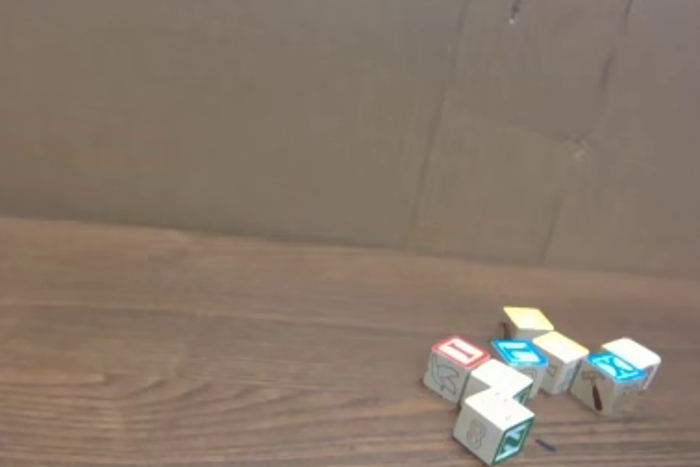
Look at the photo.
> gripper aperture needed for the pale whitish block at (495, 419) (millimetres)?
Probably around 40 millimetres.
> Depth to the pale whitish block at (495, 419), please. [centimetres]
I'd estimate 34.9 centimetres.
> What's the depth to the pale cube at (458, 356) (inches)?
The depth is 15.9 inches.
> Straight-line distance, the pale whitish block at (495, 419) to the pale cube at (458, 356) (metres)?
Just about 0.064 metres.
